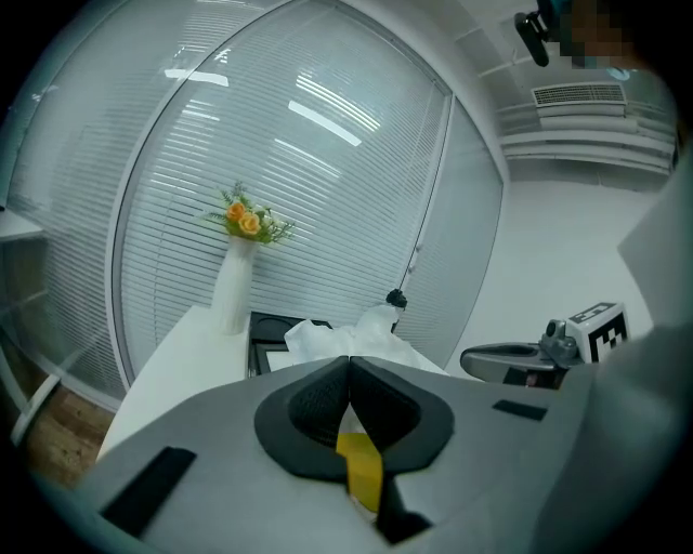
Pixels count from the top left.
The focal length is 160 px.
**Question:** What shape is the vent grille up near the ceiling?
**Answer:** It is a long, slatted rectangle.

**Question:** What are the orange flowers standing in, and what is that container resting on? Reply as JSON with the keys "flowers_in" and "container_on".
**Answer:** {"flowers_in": "white vase", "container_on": "white table"}

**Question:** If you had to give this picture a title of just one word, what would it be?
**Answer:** Gripper

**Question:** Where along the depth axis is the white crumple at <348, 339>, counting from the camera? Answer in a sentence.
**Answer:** The white crumple at <348, 339> has a depth from the camera of 0.122 m.

